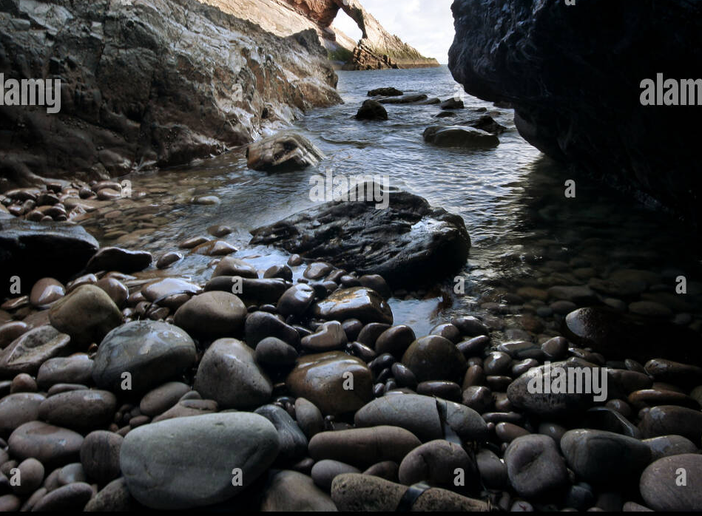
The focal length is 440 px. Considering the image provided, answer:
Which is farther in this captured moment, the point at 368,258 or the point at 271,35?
the point at 271,35

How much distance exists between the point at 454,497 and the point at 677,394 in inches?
51.2

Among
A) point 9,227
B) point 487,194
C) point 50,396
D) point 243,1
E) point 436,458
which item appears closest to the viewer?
point 436,458

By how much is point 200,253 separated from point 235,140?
4.79 m

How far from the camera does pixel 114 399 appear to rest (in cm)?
202

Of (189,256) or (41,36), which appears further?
(41,36)

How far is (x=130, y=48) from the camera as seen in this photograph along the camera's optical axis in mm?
6673

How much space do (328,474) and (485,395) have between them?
2.83 ft

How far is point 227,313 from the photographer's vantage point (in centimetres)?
258

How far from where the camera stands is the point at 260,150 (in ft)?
22.3

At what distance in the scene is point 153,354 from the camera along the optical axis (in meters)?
2.16

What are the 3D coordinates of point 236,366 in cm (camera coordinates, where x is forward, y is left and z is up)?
(212, 54, -50)

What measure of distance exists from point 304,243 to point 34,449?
8.00 ft

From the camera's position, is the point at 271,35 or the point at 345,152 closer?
the point at 345,152

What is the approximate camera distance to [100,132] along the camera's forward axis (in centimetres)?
611

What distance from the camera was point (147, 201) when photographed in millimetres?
5229

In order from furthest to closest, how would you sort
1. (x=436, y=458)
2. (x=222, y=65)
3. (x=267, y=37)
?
1. (x=267, y=37)
2. (x=222, y=65)
3. (x=436, y=458)

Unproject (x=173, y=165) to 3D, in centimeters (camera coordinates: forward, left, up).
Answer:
(680, 276, 145)

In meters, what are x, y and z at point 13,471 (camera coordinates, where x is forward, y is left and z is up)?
(1.64, 1.20, -0.75)

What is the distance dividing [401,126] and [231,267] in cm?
942

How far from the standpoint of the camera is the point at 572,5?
3138mm

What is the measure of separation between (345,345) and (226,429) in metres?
0.98

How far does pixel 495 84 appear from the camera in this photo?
5788 millimetres
